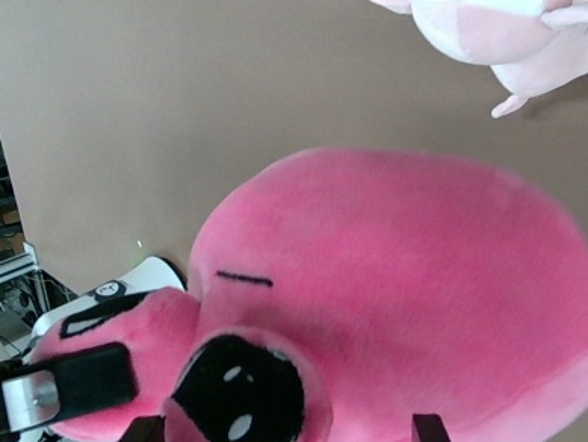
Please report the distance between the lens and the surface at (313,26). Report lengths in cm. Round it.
Approx. 66 cm.

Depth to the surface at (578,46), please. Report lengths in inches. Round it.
Approx. 17 in.

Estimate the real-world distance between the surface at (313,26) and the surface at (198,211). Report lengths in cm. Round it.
Approx. 40 cm.

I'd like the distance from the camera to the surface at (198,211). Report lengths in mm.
Approx. 960 mm.

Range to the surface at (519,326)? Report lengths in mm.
Approx. 188 mm.

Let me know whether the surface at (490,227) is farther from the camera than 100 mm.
Yes.

